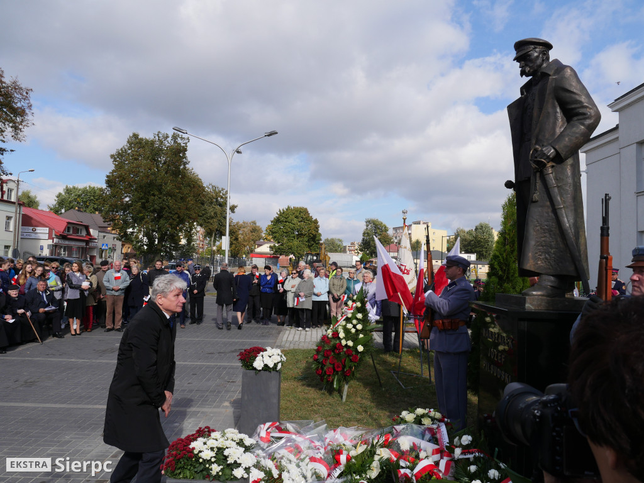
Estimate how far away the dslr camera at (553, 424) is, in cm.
101.9
